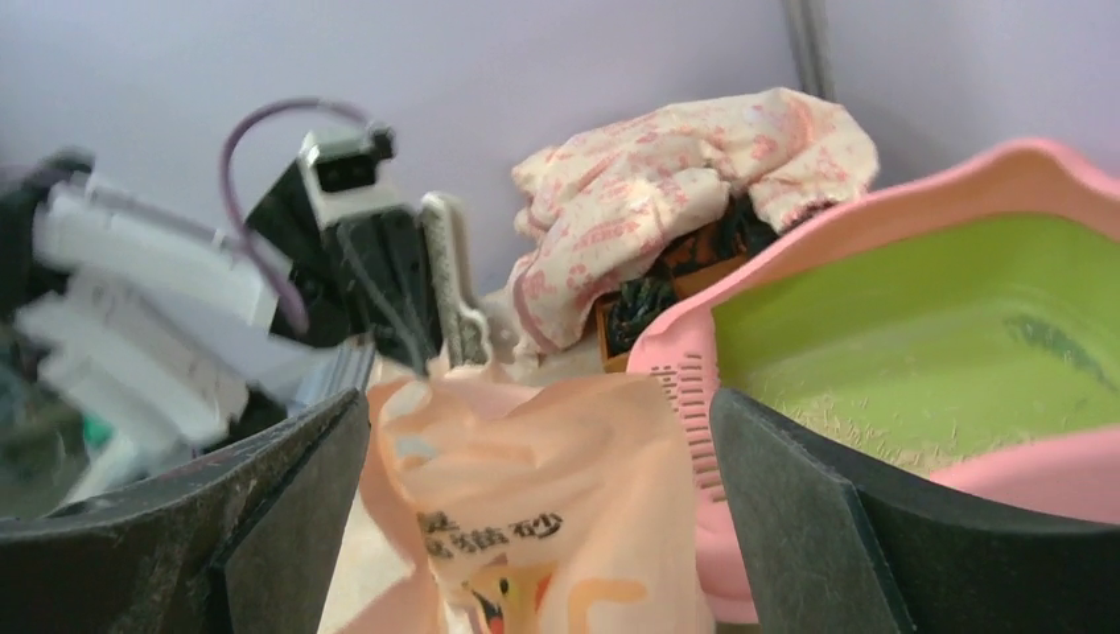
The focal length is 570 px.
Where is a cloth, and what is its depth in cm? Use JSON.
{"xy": [631, 185], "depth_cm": 57.2}
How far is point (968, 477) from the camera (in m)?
0.26
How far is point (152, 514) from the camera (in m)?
0.07
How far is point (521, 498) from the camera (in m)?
0.25
